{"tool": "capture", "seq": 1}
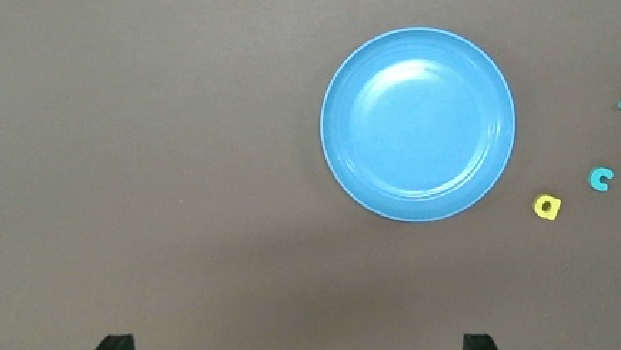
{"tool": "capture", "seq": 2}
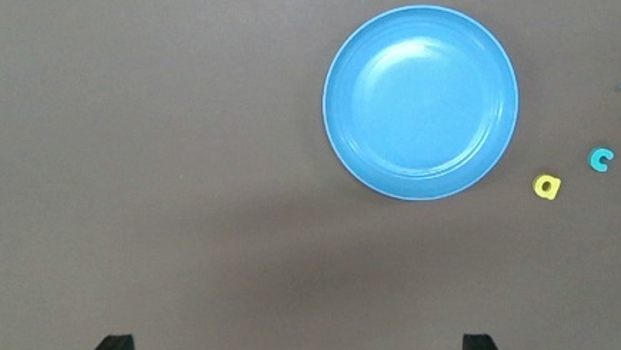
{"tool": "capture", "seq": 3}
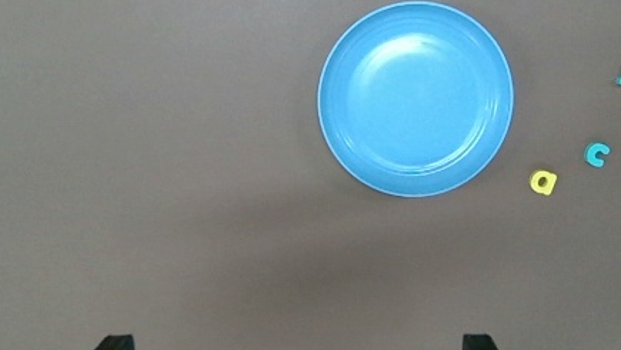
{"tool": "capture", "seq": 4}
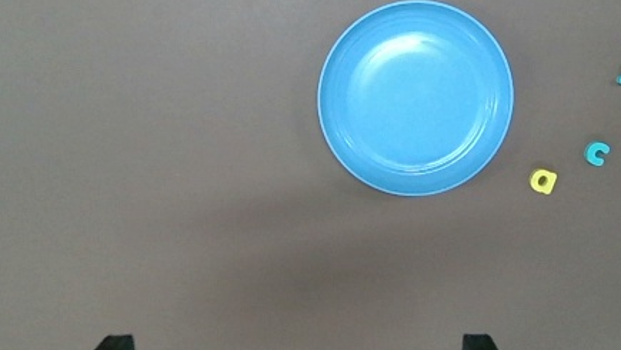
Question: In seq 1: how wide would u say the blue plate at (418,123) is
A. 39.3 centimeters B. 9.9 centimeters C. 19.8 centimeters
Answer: C

